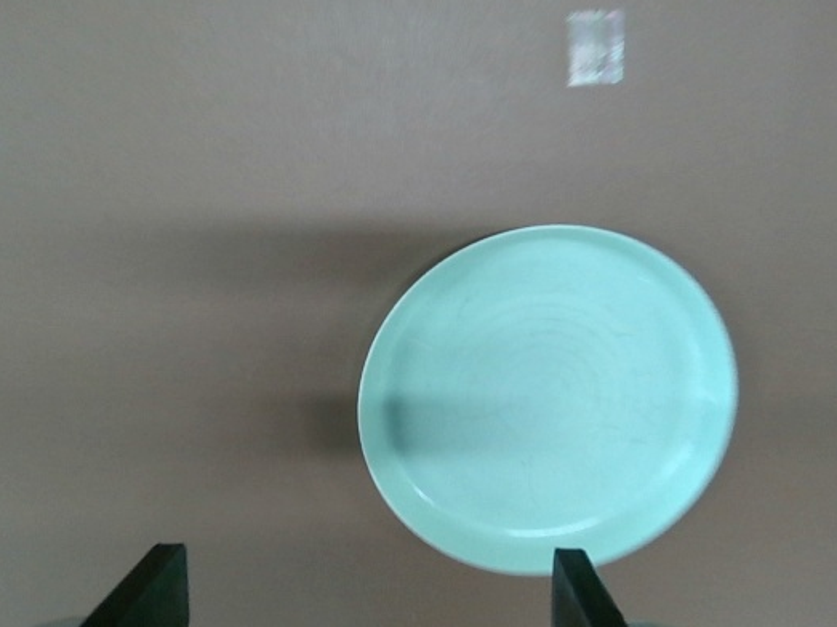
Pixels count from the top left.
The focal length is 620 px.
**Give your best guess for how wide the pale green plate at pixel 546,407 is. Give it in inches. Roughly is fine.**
7 inches

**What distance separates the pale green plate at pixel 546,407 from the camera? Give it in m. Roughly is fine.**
0.32 meters

